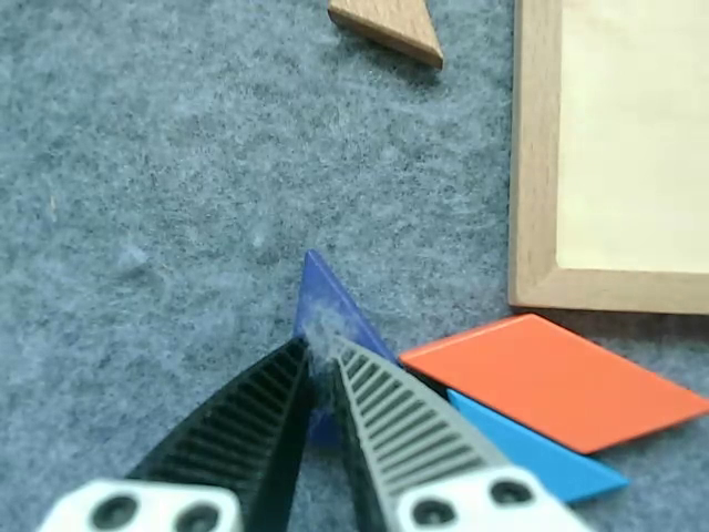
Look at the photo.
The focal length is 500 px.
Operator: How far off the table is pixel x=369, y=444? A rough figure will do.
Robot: 4 cm
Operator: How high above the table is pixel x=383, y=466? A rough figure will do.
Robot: 5 cm
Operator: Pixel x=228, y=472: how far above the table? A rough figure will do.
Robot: 5 cm
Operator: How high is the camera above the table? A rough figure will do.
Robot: 13 cm
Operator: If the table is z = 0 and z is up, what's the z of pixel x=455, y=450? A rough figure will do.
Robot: 4 cm
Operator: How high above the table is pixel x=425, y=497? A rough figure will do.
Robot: 6 cm
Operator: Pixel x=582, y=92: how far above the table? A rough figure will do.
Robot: 0 cm
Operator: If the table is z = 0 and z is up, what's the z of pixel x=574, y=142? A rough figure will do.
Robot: 0 cm
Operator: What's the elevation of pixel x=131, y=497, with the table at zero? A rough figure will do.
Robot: 6 cm
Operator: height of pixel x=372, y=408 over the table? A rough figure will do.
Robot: 3 cm
